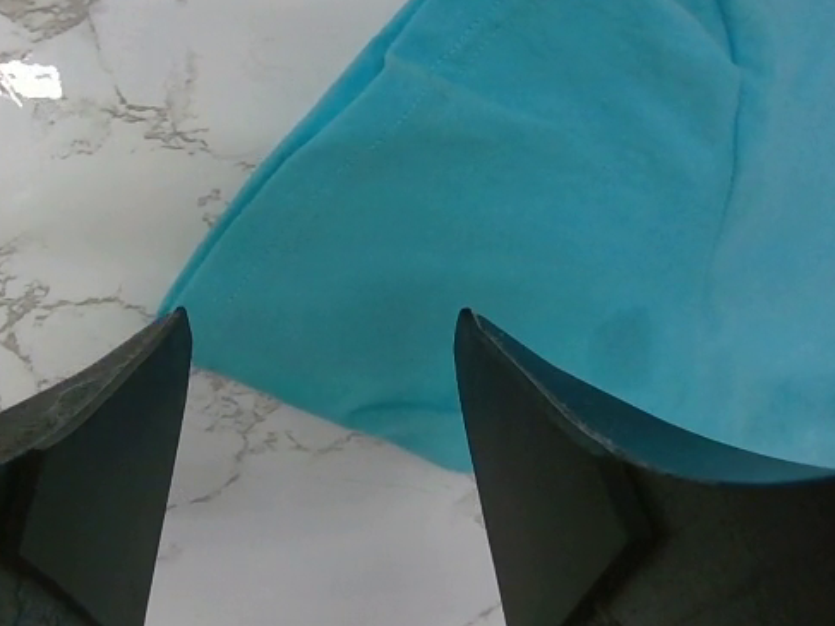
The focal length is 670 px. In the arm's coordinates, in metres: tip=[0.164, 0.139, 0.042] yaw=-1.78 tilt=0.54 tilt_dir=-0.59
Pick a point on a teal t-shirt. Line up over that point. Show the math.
Teal t-shirt: pixel (611, 160)
Going straight down, the gripper lands at: (292, 276)
Error right in the picture ~ 0.091 m
Error up in the picture ~ 0.027 m
Picture right, in the arm's axes = (cos(yaw), sin(yaw)) = (cos(-1.78), sin(-1.78)) = (-0.208, -0.978)
Picture up, in the arm's axes = (-sin(yaw), cos(yaw)) = (0.978, -0.208)
Move = error right * picture right + error up * picture up = 0.091 * (-0.208, -0.978) + 0.027 * (0.978, -0.208) = (0.007, -0.095) m
New position = tip + move = (0.164, 0.139) + (0.007, -0.095) = (0.171, 0.044) m
Distance to move = sqrt(0.007**2 + (-0.095)**2) = 0.095 m
Lined up before moving (within 0.02 m)? 0.095 >= 0.02, so no
